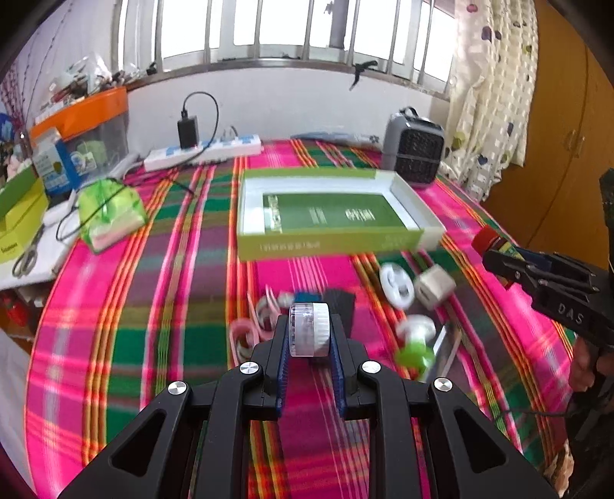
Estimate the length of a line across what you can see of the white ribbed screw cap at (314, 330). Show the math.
Actual size ≈ 1.9 cm
Edges: (289, 330), (330, 330)
Size in pixels = 330 − 289 = 41 px
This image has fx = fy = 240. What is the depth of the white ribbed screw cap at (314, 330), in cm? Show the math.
Depth = focal length × actual size / size in pixels = 240 × 1.9 / 41 = 11.1 cm
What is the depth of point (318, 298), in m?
0.186
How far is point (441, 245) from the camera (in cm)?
27.8
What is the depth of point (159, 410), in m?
0.050
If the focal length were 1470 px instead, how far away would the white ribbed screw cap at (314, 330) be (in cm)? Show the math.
Depth = focal length × actual size / size in pixels = 1470 × 1.9 / 41 = 68.1 cm
